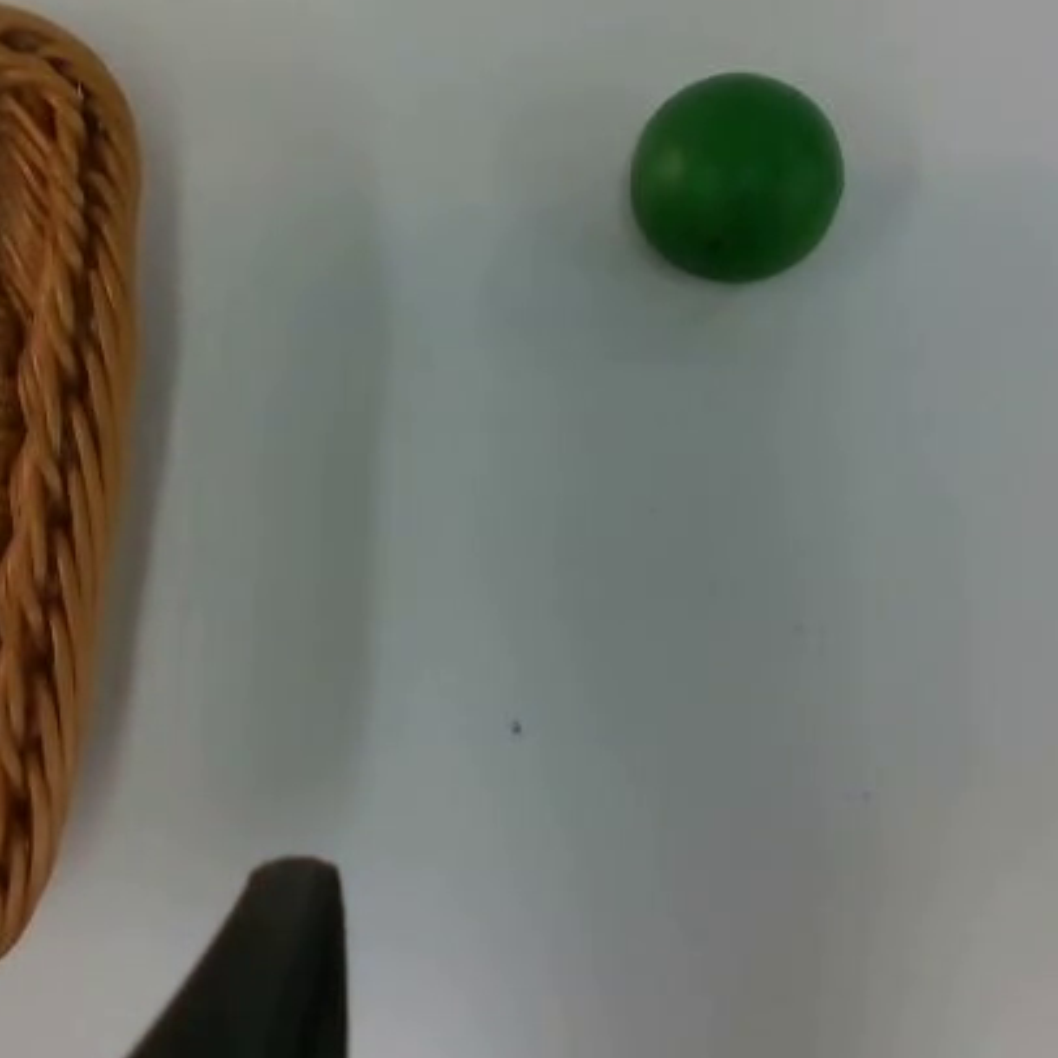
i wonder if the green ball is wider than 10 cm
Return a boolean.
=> false
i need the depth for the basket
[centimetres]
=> 29.2 cm or so.
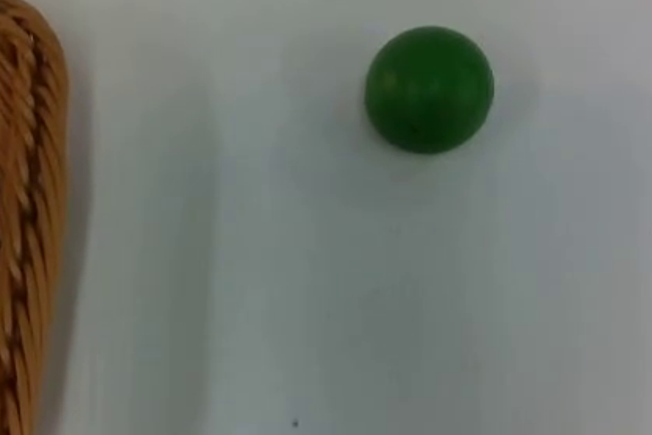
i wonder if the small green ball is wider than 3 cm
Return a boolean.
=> true
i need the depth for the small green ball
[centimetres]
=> 32.8 cm or so.
